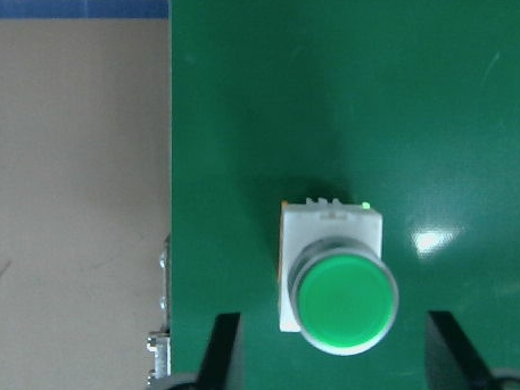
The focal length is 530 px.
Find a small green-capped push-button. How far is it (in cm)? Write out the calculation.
Pixel: (345, 295)
Endpoints: (294, 303), (397, 303)
Apparent size = 397 - 294 = 103 px
True size ~ 3.1 cm
Depth = focal length * true size / apparent size = 530 * 3.1 / 103 = 16.0 cm
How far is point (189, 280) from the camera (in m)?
0.188
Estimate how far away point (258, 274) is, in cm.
18.9
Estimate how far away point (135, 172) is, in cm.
25.6
